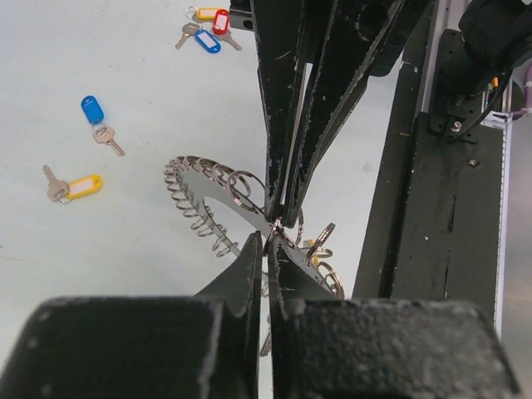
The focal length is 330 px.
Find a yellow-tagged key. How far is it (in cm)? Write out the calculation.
Pixel: (89, 184)
Edges: (69, 191), (102, 180)
Size in the image = √((102 − 69)² + (191 − 180)²) = 35 px
Actual size ≈ 4.2 cm
Distance = focal length × actual size ÷ size in the image = 330 × 4.2 ÷ 35 = 39.6 cm
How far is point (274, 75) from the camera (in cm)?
10.6
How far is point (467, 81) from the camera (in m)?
0.437
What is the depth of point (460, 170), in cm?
42.9
